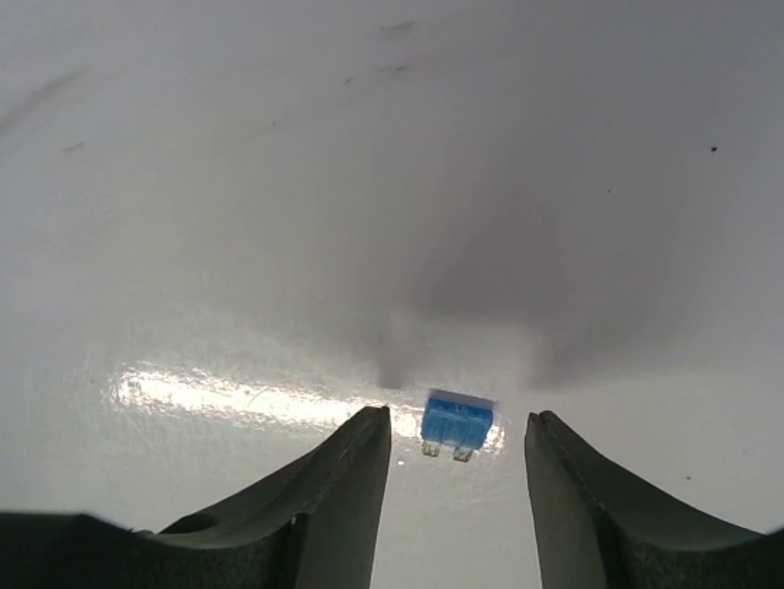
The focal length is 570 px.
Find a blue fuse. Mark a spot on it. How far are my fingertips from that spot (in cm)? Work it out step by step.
Where the fingertips would meet: at (446, 421), depth: about 14.9 cm
Blue fuse: at (458, 419), depth: about 16.3 cm
Ahead = object depth - fingertip depth = 16.3 - 14.9 = 1.4 cm
Right of the fingertips: about 0.3 cm
Down from the fingertips: about 0.1 cm
Total distance = sqrt(ahead^2 + right^2 + down^2) = sqrt(1.4^2 + 0.3^2 + 0.1^2) = 1.4 cm
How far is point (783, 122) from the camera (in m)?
0.130
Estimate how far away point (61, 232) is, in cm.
13.9
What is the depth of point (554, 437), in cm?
11.7
